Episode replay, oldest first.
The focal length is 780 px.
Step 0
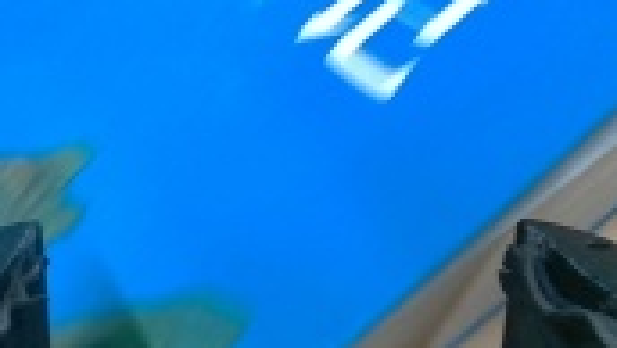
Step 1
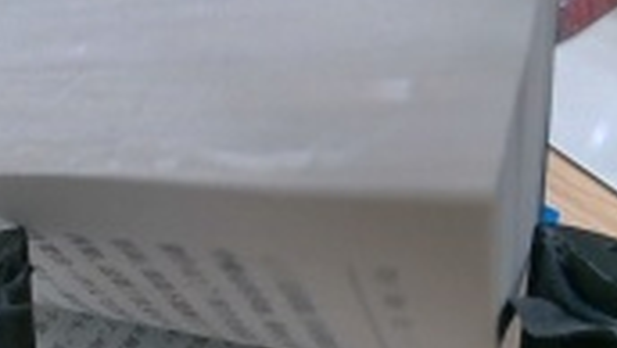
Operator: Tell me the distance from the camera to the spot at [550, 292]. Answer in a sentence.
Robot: The distance between the lens and the spot at [550, 292] is 95 millimeters.
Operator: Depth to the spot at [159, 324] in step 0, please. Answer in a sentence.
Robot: The image puts the spot at [159, 324] in step 0 at a depth of 86 millimeters.
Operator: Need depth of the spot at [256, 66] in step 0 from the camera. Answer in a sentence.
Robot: From where the picture was taken, the spot at [256, 66] in step 0 is about 107 millimeters away.
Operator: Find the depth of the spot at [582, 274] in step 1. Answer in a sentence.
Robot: The camera sees the spot at [582, 274] in step 1 at a depth of 91 millimeters.
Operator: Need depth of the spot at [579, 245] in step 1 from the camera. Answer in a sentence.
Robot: From the look of it, the spot at [579, 245] in step 1 is 94 millimeters from the camera.
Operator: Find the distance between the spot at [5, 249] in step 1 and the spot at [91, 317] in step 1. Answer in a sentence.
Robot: The estimated distance from the spot at [91, 317] in step 1 to the spot at [5, 249] in step 1 is 108 millimeters.
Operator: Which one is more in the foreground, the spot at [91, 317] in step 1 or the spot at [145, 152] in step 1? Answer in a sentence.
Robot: The nearer to the camera, of the spot at [91, 317] in step 1 and the spot at [145, 152] in step 1, is the spot at [145, 152] in step 1.
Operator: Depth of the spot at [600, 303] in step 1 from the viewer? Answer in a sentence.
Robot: The spot at [600, 303] in step 1 is at a depth of 87 millimeters.
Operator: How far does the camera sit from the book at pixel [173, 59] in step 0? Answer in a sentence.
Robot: Seen from the camera, the book at pixel [173, 59] in step 0 lies at a depth of 112 millimeters.
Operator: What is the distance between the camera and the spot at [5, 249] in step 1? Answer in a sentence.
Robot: The image puts the spot at [5, 249] in step 1 at a depth of 88 millimeters.
